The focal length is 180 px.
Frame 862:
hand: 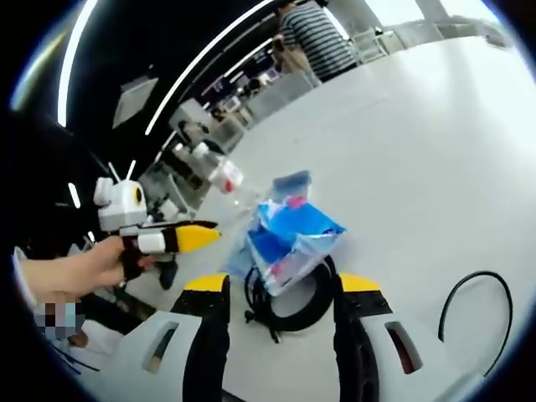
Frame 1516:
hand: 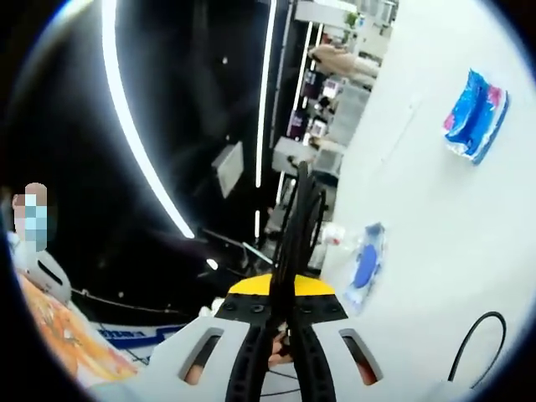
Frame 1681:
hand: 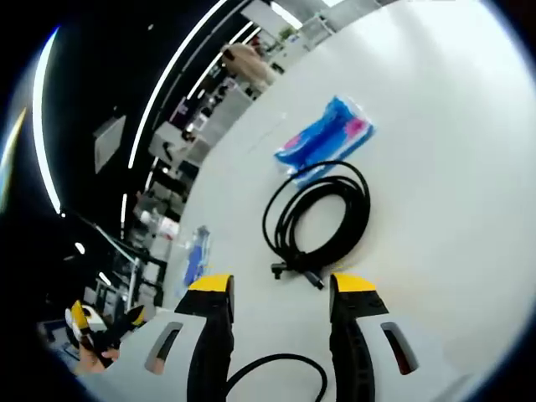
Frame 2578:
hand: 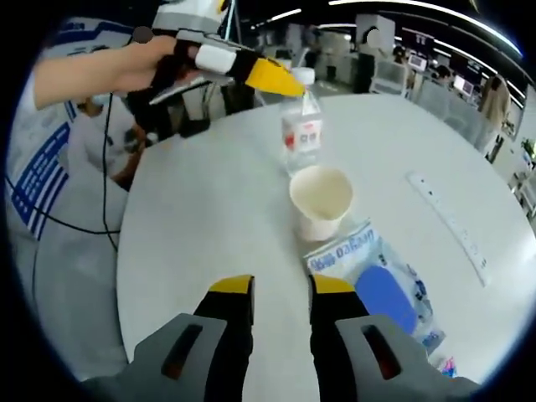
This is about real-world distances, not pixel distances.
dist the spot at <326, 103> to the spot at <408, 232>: 48.3 centimeters
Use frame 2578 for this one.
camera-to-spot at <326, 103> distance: 52.8 centimeters
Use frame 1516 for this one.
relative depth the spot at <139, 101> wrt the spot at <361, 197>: 73.4 centimeters
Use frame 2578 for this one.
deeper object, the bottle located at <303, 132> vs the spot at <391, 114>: The spot at <391, 114>
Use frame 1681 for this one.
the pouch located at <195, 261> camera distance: 36.9 centimeters
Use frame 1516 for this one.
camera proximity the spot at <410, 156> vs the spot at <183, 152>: The spot at <410, 156>
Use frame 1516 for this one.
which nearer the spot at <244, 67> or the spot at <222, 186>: The spot at <244, 67>
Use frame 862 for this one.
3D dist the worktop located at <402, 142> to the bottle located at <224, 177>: 32.6 centimeters
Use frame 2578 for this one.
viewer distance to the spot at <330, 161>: 32.5 centimeters
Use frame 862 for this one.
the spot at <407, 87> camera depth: 31.2 centimeters
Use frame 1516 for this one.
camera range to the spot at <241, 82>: 286.1 centimeters
